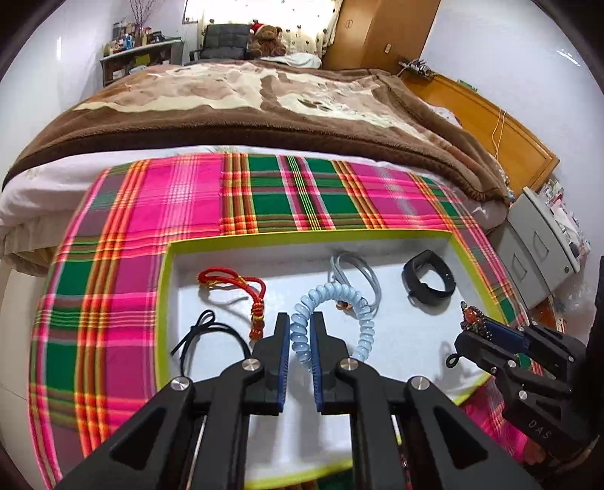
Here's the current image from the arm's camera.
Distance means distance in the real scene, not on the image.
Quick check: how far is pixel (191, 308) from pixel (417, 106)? Roughly 136.0cm.
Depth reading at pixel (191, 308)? Roughly 14.9cm.
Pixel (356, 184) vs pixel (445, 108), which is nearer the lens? Pixel (356, 184).
